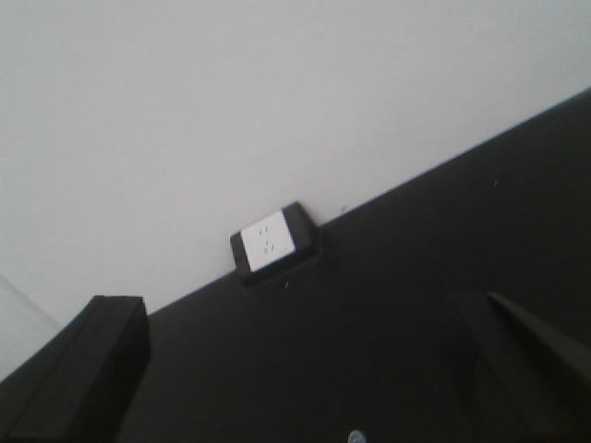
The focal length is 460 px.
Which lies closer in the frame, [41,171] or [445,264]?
[445,264]

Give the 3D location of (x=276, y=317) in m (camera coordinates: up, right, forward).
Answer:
(-0.158, -0.027, 0.648)

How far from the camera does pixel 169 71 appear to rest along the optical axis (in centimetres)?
68.6

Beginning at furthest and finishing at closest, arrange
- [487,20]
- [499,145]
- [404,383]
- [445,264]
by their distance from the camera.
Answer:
1. [499,145]
2. [487,20]
3. [445,264]
4. [404,383]

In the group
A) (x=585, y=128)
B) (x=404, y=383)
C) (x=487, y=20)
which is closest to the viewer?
(x=404, y=383)

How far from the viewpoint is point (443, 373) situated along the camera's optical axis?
427 millimetres

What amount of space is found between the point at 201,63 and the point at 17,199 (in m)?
0.41

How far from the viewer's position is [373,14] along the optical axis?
25.34 inches

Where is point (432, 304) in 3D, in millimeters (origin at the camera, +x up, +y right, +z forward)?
(-107, 151, 504)

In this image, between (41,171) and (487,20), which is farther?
(41,171)

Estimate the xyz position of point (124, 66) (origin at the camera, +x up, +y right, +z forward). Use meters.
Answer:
(0.211, -0.257, 0.685)

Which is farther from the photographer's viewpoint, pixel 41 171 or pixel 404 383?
pixel 41 171

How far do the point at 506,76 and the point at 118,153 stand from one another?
0.61 m

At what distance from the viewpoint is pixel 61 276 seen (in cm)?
85.6

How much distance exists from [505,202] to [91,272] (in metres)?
0.71

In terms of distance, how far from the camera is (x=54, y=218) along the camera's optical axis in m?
0.80

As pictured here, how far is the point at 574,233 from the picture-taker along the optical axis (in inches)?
18.62

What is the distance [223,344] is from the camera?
0.67 metres

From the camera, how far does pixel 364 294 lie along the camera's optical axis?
1.907 feet

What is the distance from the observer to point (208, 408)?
57.5 cm

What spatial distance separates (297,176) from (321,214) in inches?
3.24

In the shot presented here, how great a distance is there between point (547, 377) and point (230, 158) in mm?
687

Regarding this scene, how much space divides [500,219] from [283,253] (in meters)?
0.32
